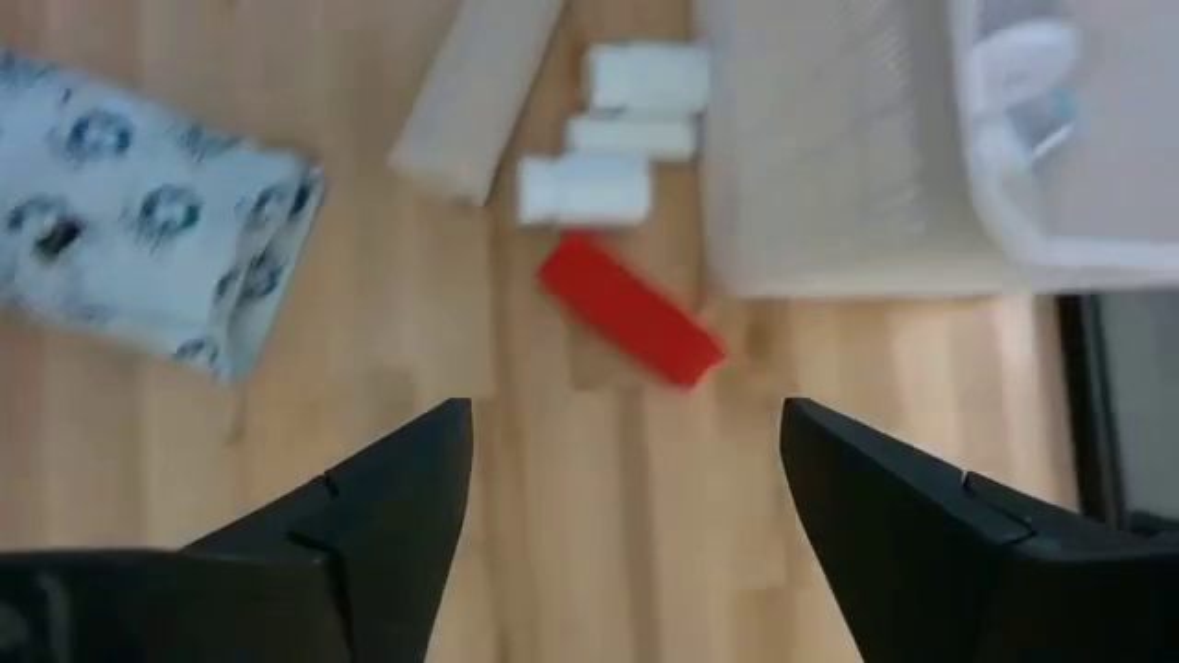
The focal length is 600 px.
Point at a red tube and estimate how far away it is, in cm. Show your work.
Location: (629, 315)
Endpoints: (552, 254), (706, 371)
Size in pixels = sqrt((706 - 552)**2 + (371 - 254)**2) = 193 px
Real size ~ 10.7 cm
Depth = focal length * real size / size in pixels = 600 * 10.7 / 193 = 33.3 cm
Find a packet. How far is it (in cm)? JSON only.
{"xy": [150, 210], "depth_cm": 26.4}
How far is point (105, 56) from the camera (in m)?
0.303
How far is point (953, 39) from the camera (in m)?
0.171
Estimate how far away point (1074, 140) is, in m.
0.395
